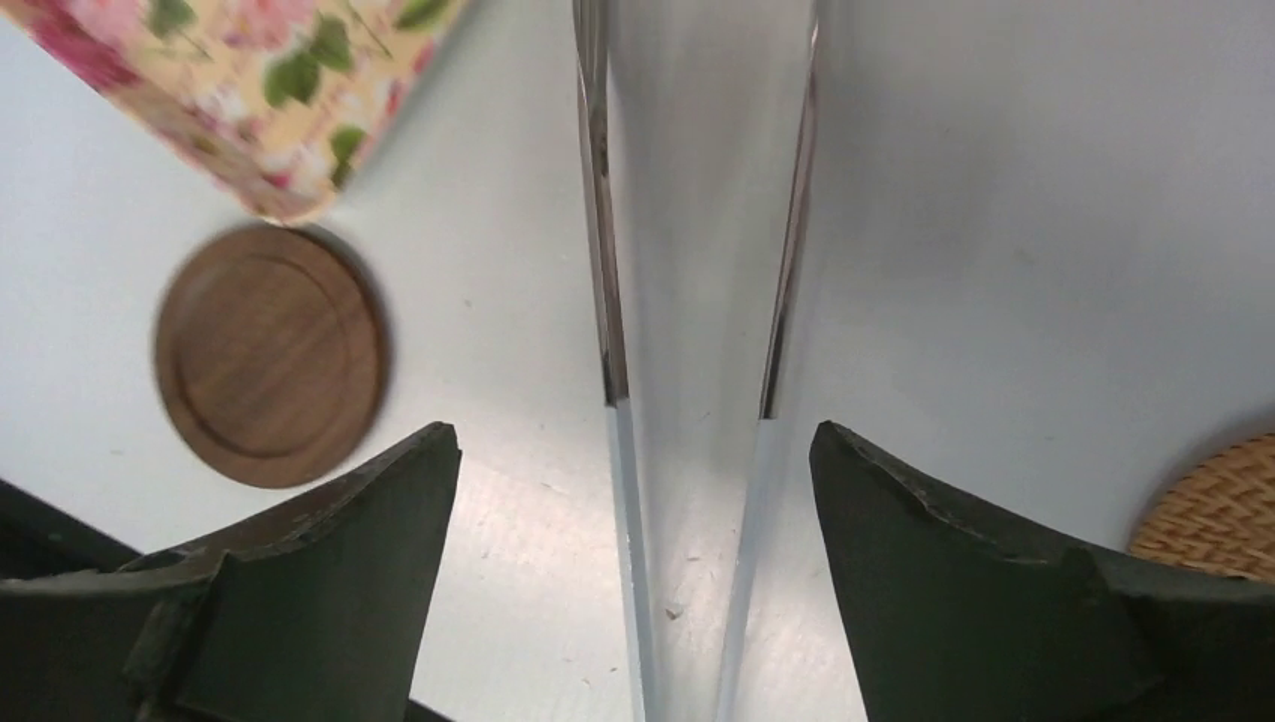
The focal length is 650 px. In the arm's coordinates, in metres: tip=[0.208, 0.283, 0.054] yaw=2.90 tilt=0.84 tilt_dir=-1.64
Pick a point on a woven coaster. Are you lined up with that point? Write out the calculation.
Woven coaster: at (1206, 533)
Going straight down, the gripper lands at: (668, 404)
Error right in the image: about 0.144 m
Error up in the image: about -0.030 m
Image right, in the arm's axes = (cos(yaw), sin(yaw)) = (cos(2.90), sin(2.90)) = (-0.971, 0.239)
Image up, in the arm's axes = (-sin(yaw), cos(yaw)) = (-0.239, -0.971)
Move = error right * image right + error up * image up = 0.144 * (-0.971, 0.239) + (-0.030) * (-0.239, -0.971) = (-0.133, 0.064) m
Goal = tip + move = (0.208, 0.283) + (-0.133, 0.064) = (0.075, 0.347) m
Distance to move = sqrt((-0.133)^2 + 0.064^2) = 0.148 m
Lined up (within 0.02 m)? 0.148 >= 0.02, so no
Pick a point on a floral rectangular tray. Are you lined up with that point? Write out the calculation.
Floral rectangular tray: at (268, 81)
Going straight down, the gripper lands at: (668, 404)
Error right in the image: about -0.134 m
Error up in the image: about 0.105 m
Image right, in the arm's axes = (cos(yaw), sin(yaw)) = (cos(2.90), sin(2.90)) = (-0.971, 0.239)
Image up, in the arm's axes = (-sin(yaw), cos(yaw)) = (-0.239, -0.971)
Move = error right * image right + error up * image up = -0.134 * (-0.971, 0.239) + 0.105 * (-0.239, -0.971) = (0.105, -0.134) m
Goal = tip + move = (0.208, 0.283) + (0.105, -0.134) = (0.313, 0.149) m
Distance to move = sqrt(0.105^2 + (-0.134)^2) = 0.170 m
Lined up (within 0.02 m)? 0.170 >= 0.02, so no
